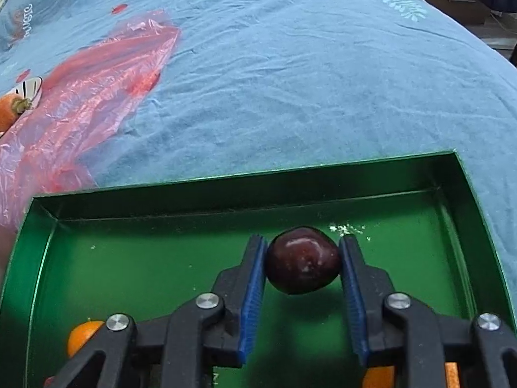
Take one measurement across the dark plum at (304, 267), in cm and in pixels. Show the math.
Physical span ≈ 2.5 cm
Edge pixels: (290, 229), (313, 291)
Span in the image = √((313 − 290)² + (291 − 229)²) = 66 px
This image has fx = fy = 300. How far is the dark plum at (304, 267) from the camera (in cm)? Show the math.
Depth = focal length × physical span / span in the image = 300 × 2.5 / 66 = 11.4 cm
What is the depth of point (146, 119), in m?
0.239
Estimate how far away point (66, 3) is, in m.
0.654
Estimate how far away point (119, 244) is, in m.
0.171
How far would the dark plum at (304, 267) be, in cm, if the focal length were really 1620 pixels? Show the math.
Depth = focal length × physical span / span in the image = 1620 × 2.5 / 66 = 61.4 cm
